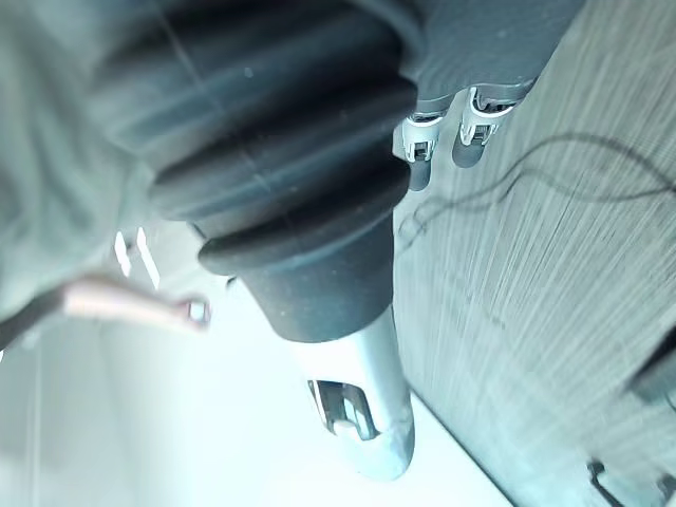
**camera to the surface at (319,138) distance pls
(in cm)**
It's about 6.2 cm away.

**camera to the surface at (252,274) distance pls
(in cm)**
It's about 8.6 cm away.

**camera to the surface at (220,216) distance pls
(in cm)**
It's about 7.6 cm away.

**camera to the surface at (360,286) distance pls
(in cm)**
It's about 9.3 cm away.

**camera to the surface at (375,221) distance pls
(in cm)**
It's about 7.7 cm away.

